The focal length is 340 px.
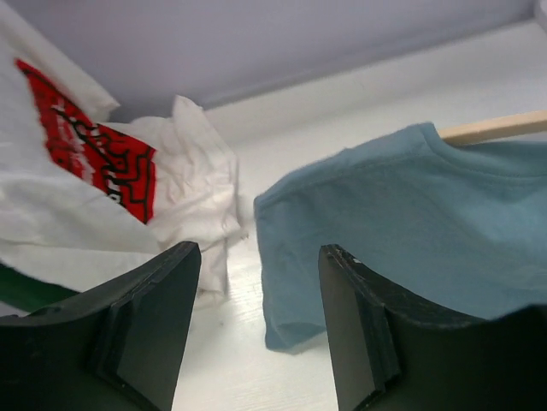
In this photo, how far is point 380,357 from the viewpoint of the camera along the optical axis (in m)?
0.067

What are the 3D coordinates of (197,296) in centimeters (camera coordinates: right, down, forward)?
(-10.9, 12.8, 49.8)

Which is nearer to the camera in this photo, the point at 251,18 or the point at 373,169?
the point at 373,169

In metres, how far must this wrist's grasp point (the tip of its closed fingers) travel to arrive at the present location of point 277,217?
0.148

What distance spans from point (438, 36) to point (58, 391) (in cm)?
81.4

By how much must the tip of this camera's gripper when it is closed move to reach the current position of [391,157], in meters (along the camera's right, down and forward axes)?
(0.084, -0.051, 0.067)

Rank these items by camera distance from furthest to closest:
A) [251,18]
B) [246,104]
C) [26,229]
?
[246,104], [251,18], [26,229]

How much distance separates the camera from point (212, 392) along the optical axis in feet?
1.488

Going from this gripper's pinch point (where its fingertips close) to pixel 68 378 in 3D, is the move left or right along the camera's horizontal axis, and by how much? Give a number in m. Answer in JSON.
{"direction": "left", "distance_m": 0.030}

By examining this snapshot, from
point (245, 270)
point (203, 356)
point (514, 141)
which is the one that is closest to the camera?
point (514, 141)

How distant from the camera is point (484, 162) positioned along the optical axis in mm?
203

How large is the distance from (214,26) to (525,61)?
573mm

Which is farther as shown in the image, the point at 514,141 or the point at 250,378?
the point at 250,378

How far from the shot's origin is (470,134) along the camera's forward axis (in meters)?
0.195

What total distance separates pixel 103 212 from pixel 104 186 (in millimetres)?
255

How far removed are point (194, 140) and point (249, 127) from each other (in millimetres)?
108

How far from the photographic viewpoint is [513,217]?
0.221 metres

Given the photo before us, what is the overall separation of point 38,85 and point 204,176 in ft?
0.885

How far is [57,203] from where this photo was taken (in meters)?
0.280

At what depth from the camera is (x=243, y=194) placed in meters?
0.578

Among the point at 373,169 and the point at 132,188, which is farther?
the point at 132,188

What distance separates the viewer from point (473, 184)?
0.705 feet

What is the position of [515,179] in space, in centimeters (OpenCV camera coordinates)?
(15.4, -2.0, 20.8)

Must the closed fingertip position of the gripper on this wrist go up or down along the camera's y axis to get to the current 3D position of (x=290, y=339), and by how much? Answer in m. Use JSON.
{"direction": "down", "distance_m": 0.153}

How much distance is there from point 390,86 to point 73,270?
0.603 m

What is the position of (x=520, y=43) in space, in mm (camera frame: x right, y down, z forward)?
(482, -321, 635)

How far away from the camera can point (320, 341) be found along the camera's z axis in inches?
18.21
